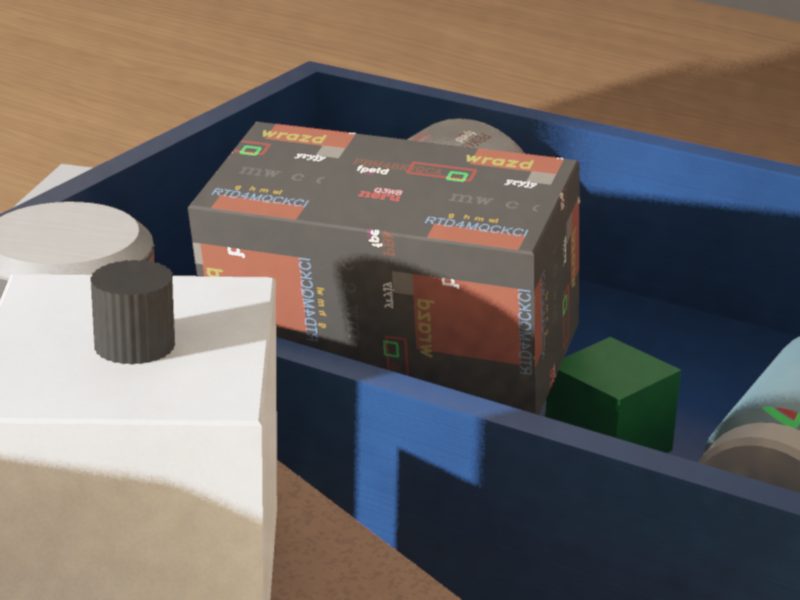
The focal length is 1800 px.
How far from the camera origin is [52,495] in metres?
0.403

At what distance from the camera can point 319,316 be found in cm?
64.1

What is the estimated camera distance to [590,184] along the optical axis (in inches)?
31.34

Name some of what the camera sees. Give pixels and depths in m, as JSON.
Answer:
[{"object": "cube", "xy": [617, 394], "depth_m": 0.647}]

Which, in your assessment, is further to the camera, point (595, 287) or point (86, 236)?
point (595, 287)

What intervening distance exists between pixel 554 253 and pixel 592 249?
7.27 inches

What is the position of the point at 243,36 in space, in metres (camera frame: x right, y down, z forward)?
(-0.099, -0.166, 1.133)

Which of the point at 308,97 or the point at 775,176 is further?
the point at 308,97

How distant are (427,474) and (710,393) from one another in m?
0.189

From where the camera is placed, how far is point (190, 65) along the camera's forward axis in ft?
3.545

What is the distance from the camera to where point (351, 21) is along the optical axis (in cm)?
116.7

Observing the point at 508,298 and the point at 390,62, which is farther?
the point at 390,62

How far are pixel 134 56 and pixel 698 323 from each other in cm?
45.5

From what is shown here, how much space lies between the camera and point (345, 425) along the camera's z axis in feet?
1.927

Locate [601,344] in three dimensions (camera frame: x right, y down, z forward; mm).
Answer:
(76, 17, 681)

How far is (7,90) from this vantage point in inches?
40.67

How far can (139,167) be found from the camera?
2.435 ft

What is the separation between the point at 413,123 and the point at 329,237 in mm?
222
